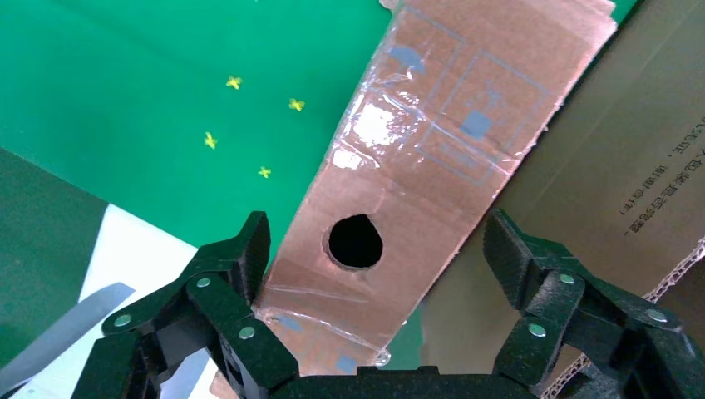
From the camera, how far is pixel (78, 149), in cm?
38.5
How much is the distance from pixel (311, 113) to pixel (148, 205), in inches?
8.6
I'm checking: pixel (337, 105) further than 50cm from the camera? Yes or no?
No
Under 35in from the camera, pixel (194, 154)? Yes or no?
Yes
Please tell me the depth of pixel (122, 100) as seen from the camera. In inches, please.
14.1
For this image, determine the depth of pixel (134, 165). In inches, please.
15.2
